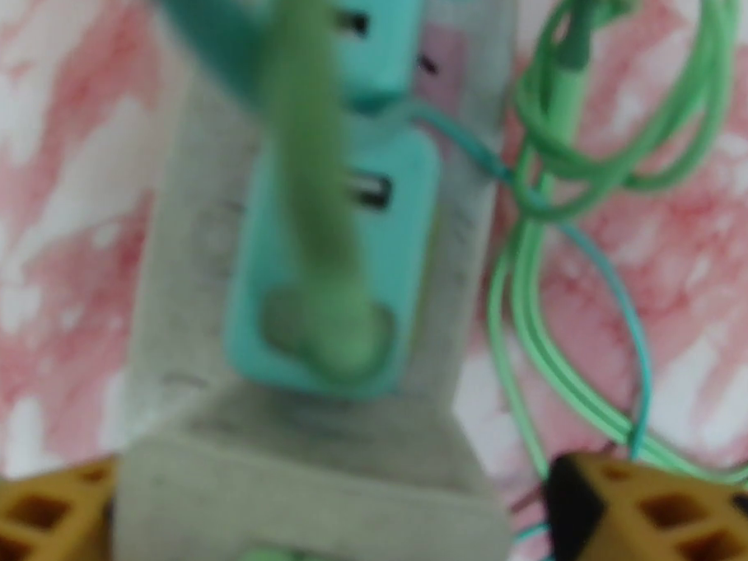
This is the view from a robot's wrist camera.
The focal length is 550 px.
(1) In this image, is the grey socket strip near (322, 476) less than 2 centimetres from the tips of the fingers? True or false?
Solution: false
